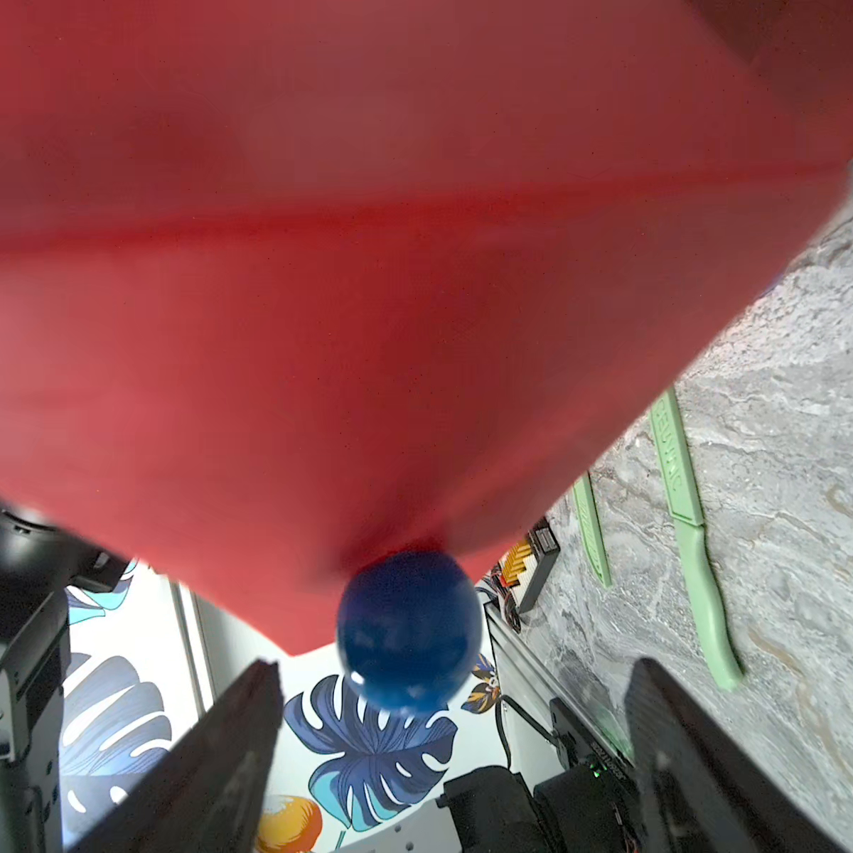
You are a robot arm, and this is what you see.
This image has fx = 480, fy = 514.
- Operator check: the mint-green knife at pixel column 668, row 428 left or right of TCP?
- I'm going with right.
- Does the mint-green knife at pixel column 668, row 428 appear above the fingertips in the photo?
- Yes.
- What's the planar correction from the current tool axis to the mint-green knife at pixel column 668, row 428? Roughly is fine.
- You'd move 12 cm right and 4 cm down.
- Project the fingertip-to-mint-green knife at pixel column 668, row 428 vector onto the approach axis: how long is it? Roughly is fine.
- It's 18 cm.
